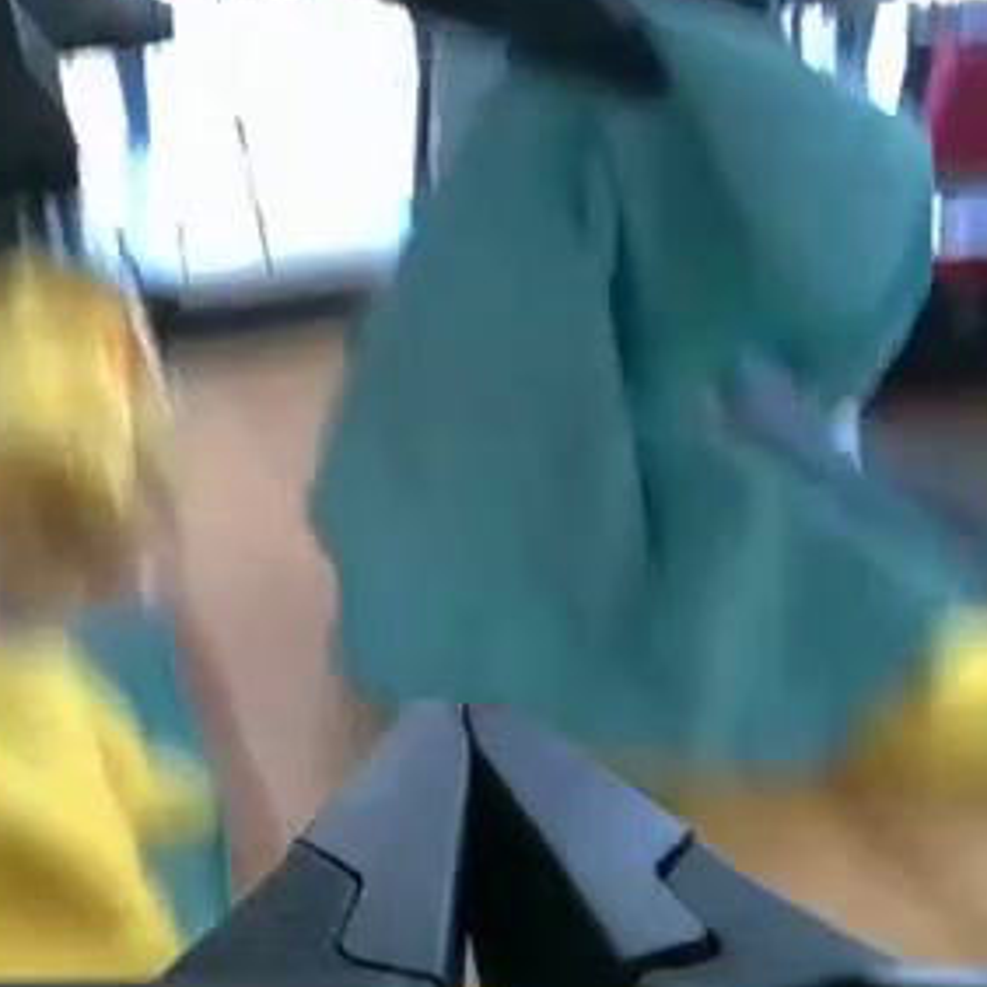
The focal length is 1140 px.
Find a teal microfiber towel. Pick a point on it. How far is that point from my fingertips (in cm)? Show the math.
Where the fingertips would meet: at (472, 747), depth ≈ 10.9 cm
Teal microfiber towel: at (610, 572), depth ≈ 37.9 cm
Ahead = object depth - fingertip depth = 37.9 - 10.9 = 27.0 cm
Right of the fingertips ≈ 7.2 cm
Down from the fingertips ≈ -1.2 cm
Distance = √(ahead² + right² + down²) = √(27.0² + 7.2² + (-1.2)²) = 28.0 cm
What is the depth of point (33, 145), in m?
0.603
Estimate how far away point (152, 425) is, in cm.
64.0
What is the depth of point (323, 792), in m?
0.398
